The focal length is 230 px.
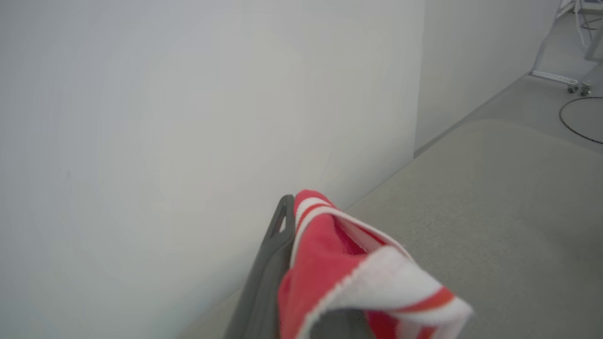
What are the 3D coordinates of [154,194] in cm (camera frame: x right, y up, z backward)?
(-25.5, -5.6, -40.4)

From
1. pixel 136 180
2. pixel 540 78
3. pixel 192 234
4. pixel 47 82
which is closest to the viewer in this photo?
pixel 47 82

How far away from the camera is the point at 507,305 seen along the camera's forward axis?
32.3 centimetres

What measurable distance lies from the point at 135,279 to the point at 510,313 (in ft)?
2.074

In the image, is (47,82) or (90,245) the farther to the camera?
(90,245)

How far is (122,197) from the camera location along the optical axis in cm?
37.6

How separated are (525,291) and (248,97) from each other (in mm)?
535

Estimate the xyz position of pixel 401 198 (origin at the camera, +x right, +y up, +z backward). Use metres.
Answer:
(0.219, -0.078, -0.498)

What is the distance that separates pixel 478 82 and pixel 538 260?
2.219 ft

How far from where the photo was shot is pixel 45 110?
0.273 metres

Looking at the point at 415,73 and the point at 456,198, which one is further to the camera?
the point at 415,73

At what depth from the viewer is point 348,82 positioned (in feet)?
1.672

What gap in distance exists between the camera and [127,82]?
0.305m

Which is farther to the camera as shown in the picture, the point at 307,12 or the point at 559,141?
the point at 559,141

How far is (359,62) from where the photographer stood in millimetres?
497

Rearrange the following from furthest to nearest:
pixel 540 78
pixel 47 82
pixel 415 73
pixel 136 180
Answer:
pixel 540 78, pixel 415 73, pixel 136 180, pixel 47 82

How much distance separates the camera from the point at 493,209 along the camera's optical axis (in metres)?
0.427

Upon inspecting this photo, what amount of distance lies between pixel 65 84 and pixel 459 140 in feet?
2.481

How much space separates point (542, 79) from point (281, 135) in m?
1.535

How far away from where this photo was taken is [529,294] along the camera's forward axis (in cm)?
32.5

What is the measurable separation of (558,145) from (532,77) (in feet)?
3.477

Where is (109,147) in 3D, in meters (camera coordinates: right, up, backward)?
(-0.277, 0.022, -0.331)

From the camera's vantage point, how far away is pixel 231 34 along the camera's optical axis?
1.132 feet
